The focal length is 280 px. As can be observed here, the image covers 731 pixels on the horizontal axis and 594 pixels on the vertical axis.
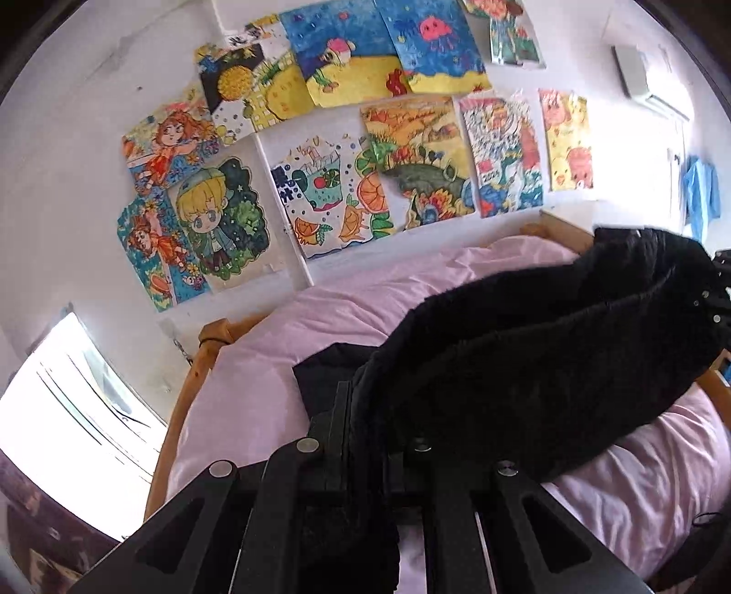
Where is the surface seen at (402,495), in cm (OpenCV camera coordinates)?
(1.1, 4.8, 6.5)

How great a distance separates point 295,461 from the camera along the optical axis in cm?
7.0

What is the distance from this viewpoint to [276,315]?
2.153ft

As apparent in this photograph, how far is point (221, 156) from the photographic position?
56.6 cm

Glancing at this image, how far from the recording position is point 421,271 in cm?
71.1

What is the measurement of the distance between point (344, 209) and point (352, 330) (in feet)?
1.065

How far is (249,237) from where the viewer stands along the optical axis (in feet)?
2.314

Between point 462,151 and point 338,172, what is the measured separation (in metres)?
0.338

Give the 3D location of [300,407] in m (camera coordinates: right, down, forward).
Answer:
(-0.103, 0.151, 0.453)

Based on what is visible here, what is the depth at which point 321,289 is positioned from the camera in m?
0.711

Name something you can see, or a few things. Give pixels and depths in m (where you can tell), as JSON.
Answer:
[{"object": "large black padded jacket", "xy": [539, 347]}, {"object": "pink cover", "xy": [256, 366], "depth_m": 0.543}, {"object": "bright window", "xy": [69, 411]}]

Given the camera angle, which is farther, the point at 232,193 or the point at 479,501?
the point at 232,193

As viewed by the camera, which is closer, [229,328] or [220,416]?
[220,416]

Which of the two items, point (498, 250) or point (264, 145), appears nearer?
point (264, 145)

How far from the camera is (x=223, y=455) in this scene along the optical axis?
1.226 feet

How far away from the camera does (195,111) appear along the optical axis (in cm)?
47.2

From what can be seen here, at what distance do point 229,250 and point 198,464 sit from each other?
56.5 centimetres

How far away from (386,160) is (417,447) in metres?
0.708
